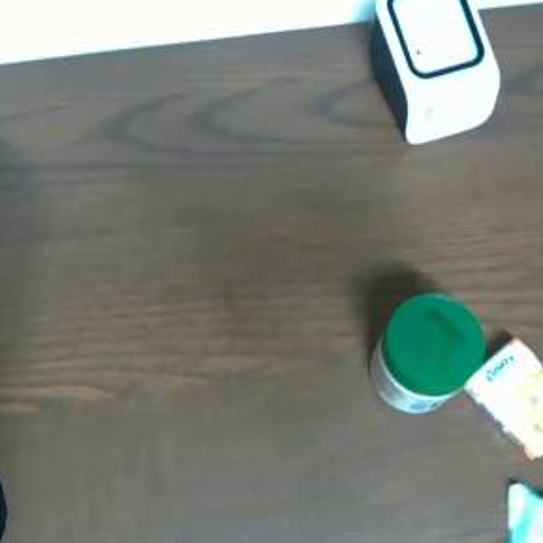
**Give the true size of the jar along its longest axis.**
92 mm.

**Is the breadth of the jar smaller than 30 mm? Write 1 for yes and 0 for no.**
0

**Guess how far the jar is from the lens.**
406 mm.

